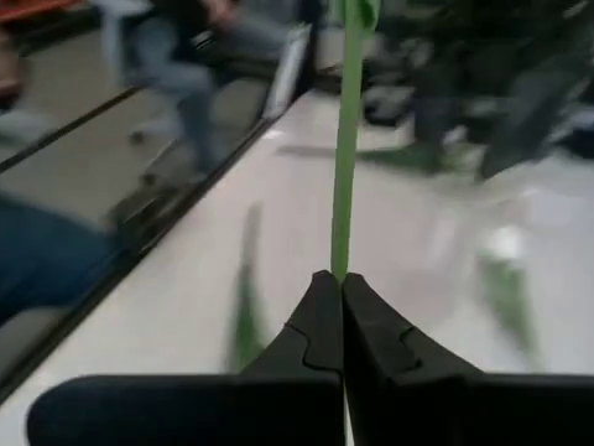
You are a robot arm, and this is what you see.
Tell me the distance from the viewpoint to point (88, 347). [m]
0.326 metres

Tell me the distance from the viewpoint to point (460, 242). [m]
0.441 metres

Tell me the distance from the viewpoint to point (480, 208). [m]
0.487 metres

Tell me the distance from the viewpoint to point (368, 299). [m]
0.087 metres

Tell me the distance from the viewpoint to point (512, 155). [m]
0.246 metres

Tell me the distance from the viewpoint to point (314, 146). [m]
0.575 metres

